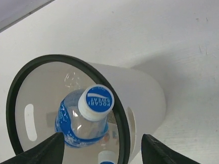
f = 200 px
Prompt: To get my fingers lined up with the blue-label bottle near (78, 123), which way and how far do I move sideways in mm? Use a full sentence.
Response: In the left-right direction, the blue-label bottle near (78, 123) is displaced from the claw by 26 mm to the left.

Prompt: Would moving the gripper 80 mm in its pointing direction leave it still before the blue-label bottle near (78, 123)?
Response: No.

